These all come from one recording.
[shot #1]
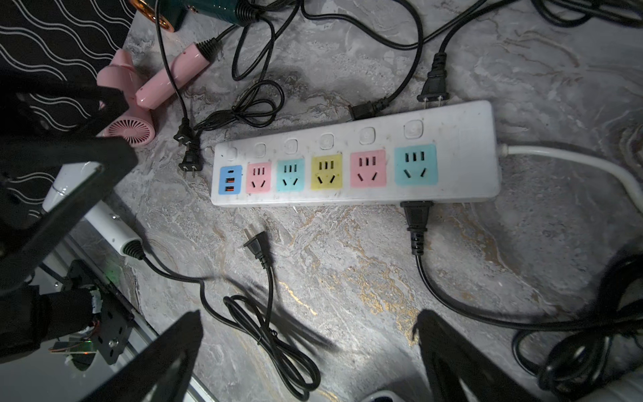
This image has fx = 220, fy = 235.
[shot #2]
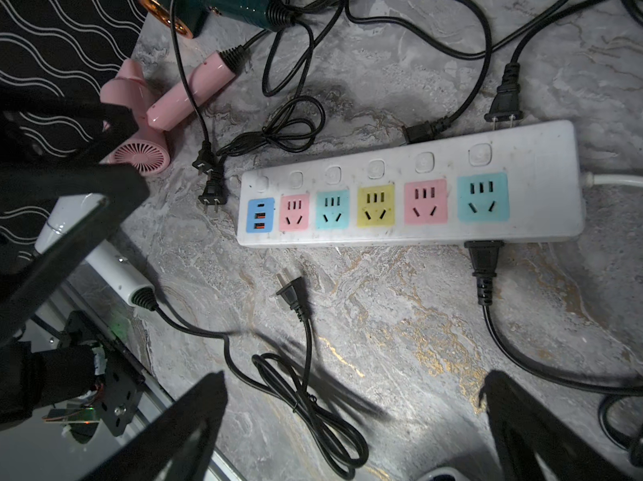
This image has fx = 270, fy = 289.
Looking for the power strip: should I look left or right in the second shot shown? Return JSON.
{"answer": "right"}
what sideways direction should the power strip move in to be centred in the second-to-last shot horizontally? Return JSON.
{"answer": "left"}
